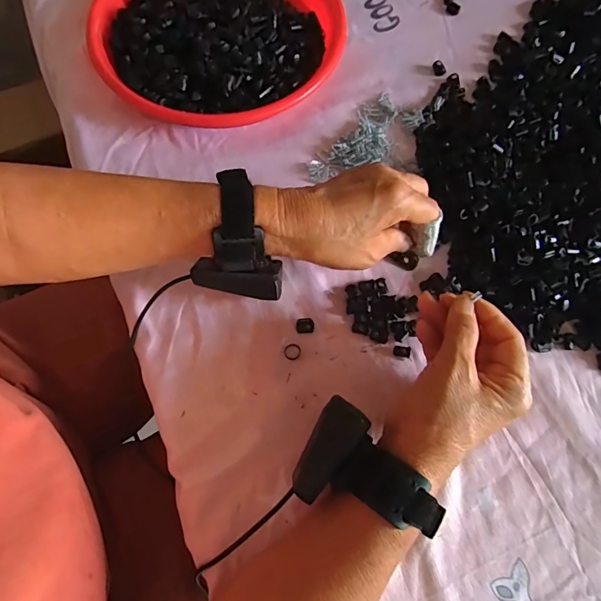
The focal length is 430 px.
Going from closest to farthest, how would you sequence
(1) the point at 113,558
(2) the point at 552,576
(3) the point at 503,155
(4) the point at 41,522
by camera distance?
(4) the point at 41,522 < (2) the point at 552,576 < (1) the point at 113,558 < (3) the point at 503,155

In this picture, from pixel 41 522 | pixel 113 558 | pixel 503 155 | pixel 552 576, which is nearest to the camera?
pixel 41 522

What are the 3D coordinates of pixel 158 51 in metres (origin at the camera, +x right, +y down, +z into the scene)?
(-0.139, -0.242, 0.430)

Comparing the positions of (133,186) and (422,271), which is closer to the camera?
(133,186)

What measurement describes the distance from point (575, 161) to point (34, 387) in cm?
54.2

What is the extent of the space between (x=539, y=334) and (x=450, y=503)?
15.9 centimetres

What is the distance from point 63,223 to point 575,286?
39.8cm

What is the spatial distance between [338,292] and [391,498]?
0.178 metres

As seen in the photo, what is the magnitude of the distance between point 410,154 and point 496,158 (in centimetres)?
7.7

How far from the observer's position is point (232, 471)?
319 mm

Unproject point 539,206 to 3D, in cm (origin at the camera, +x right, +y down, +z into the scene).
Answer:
(21.2, -8.2, 39.4)

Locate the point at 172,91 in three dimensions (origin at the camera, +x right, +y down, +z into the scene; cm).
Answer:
(-12.3, -19.8, 41.8)

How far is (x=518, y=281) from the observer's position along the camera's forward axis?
36.8 centimetres

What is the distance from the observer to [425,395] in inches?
11.13

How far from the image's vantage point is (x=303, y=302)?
1.225 feet

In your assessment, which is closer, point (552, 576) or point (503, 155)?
point (552, 576)

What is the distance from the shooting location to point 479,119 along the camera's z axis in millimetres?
431

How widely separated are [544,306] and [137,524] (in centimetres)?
41.4

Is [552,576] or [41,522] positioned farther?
[552,576]

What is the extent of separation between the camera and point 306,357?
1.169 feet

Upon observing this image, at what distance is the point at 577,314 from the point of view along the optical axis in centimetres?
37.4

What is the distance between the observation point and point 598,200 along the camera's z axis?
39.6 centimetres

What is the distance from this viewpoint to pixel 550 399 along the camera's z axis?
34.9 centimetres
